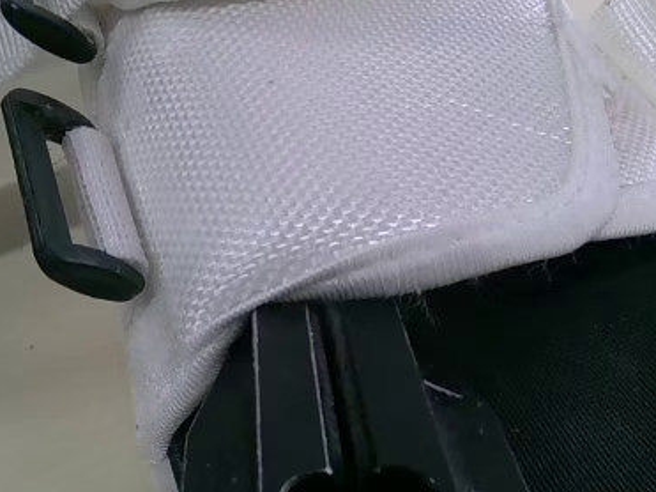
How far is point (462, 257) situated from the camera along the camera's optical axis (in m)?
0.078

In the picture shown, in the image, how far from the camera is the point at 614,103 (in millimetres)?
108

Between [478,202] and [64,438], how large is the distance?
0.076 metres

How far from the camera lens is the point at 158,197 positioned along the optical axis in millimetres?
89

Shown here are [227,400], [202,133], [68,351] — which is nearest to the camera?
[227,400]

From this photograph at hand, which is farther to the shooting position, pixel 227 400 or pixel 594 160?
pixel 594 160

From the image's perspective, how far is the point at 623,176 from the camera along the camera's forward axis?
0.098 m

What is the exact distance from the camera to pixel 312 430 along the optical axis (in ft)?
0.202

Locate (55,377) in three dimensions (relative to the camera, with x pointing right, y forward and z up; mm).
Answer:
(-48, 117, -23)

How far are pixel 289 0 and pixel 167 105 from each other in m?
0.025

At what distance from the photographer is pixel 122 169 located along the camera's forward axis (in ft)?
0.314

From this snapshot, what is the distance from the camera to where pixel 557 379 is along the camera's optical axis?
0.307 ft

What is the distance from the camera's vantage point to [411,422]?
0.063 m

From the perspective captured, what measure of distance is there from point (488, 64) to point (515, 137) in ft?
0.046

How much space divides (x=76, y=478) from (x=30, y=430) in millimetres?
13

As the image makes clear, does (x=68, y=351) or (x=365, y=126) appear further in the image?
(x=68, y=351)

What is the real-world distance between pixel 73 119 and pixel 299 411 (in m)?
0.065

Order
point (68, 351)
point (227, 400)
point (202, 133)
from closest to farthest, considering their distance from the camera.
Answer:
point (227, 400), point (202, 133), point (68, 351)

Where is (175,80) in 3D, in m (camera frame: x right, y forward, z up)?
(-0.021, 0.094, 0.023)

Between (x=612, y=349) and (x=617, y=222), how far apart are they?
17mm

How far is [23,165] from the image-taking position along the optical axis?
9.1 cm

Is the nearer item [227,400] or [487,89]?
[227,400]

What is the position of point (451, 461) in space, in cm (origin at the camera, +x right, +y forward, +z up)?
(1.1, 6.2, -1.9)
